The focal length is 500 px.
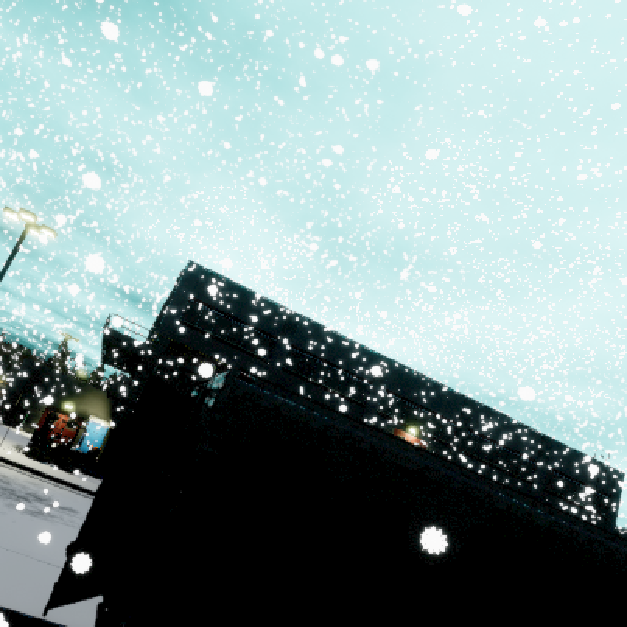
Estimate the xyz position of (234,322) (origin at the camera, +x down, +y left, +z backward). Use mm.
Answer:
(796, 5751, -34683)

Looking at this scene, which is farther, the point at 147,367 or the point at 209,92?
the point at 147,367

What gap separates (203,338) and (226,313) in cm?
246

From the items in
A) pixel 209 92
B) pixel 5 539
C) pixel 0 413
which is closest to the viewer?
pixel 209 92

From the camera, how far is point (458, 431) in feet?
131

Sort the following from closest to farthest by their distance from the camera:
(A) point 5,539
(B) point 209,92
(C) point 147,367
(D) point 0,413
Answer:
1. (B) point 209,92
2. (A) point 5,539
3. (C) point 147,367
4. (D) point 0,413

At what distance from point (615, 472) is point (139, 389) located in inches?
1604

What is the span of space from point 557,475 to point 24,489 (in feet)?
137

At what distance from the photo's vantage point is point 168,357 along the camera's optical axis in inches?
1143

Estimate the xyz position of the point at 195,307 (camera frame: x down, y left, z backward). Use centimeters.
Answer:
(-31, 832, -3373)

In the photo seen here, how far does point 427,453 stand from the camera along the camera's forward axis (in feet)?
15.5

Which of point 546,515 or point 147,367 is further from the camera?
point 147,367

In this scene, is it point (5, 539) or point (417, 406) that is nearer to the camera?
point (5, 539)

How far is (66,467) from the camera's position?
70.2 feet

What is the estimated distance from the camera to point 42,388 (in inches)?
1395

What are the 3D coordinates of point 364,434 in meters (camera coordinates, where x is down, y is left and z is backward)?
(1.10, -0.43, -4.49)

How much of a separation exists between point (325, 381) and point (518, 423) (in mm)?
17327

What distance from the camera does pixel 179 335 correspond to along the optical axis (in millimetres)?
32753

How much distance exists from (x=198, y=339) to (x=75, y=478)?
14.3 metres

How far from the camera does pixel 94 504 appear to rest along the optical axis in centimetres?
481

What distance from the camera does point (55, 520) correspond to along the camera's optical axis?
12.6 meters

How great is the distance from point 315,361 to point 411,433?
30.7ft

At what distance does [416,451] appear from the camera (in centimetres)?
469
